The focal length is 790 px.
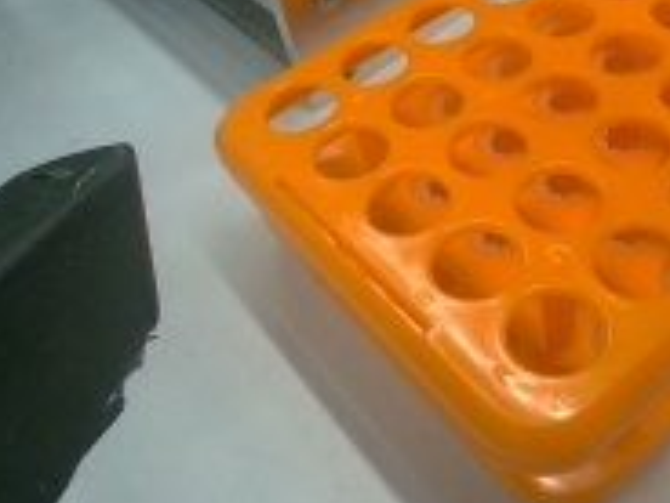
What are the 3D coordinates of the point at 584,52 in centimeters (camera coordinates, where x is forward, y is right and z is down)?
(18.5, 6.1, -4.9)

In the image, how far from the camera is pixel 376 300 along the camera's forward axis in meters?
0.158

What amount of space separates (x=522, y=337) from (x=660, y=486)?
5.4cm

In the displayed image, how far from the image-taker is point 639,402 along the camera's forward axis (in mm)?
136

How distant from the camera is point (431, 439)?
0.188 meters

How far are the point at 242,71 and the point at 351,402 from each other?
0.478ft

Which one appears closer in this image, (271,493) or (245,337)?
(271,493)

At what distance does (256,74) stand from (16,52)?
4.34 inches

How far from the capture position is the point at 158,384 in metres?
0.218

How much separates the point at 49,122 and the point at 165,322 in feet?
0.372

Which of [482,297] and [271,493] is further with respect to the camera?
[271,493]

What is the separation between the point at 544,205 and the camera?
0.165m

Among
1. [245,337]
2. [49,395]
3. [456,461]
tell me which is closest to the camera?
[49,395]

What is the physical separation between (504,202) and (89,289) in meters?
0.100

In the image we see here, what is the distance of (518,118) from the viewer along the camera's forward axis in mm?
177

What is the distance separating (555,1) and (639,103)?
0.155ft

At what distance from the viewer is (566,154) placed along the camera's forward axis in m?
0.166

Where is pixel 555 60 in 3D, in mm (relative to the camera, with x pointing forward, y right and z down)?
(186, 54, -47)

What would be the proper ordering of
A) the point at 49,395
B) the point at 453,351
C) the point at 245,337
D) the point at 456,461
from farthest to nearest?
the point at 245,337 → the point at 456,461 → the point at 453,351 → the point at 49,395

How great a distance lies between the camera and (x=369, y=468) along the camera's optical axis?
188 mm

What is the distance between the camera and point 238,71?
29.6 centimetres

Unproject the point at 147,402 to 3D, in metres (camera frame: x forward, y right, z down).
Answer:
(0.215, -0.046, 0.038)
